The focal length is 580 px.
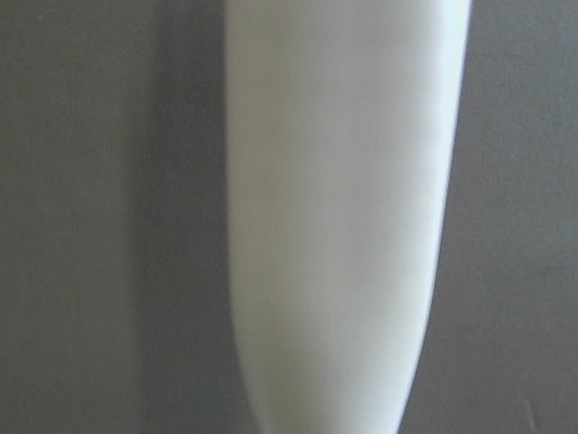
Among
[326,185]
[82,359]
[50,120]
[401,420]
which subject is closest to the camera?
[326,185]

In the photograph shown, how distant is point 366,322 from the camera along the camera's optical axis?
0.138 meters

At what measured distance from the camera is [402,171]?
0.145m

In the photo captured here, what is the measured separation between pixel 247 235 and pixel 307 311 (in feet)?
0.081

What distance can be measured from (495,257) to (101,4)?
182 millimetres

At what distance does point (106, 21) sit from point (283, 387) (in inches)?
5.60

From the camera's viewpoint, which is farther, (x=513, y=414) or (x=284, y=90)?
(x=513, y=414)

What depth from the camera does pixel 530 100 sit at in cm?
23.1

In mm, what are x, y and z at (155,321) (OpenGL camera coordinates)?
(-54, -42, -229)

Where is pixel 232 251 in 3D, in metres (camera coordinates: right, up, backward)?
(-0.015, -0.009, -0.152)

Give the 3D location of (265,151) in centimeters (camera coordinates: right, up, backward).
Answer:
(-0.6, 1.6, -14.2)

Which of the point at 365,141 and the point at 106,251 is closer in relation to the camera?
the point at 365,141

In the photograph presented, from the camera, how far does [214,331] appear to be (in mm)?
233

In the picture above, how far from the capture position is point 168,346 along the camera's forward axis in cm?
23.2

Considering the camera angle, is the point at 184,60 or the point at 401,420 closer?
the point at 184,60

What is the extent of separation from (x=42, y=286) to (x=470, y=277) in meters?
0.173

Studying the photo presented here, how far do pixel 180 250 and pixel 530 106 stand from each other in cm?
14.8

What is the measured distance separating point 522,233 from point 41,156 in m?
0.193

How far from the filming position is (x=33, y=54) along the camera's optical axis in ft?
0.662

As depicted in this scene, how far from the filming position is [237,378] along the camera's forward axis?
239mm

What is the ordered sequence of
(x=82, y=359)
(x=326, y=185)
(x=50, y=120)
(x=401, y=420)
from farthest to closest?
1. (x=401, y=420)
2. (x=82, y=359)
3. (x=50, y=120)
4. (x=326, y=185)

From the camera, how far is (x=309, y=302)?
0.137 m

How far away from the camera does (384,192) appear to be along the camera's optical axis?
0.463 ft
